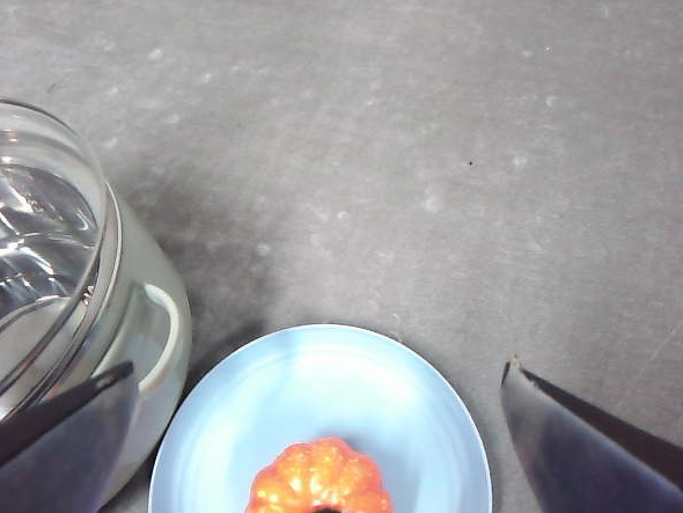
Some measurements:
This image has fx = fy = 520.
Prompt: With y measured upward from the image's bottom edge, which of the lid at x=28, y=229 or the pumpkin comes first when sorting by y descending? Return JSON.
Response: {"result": "the lid"}

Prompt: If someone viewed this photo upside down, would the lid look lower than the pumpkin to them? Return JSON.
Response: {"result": "yes"}

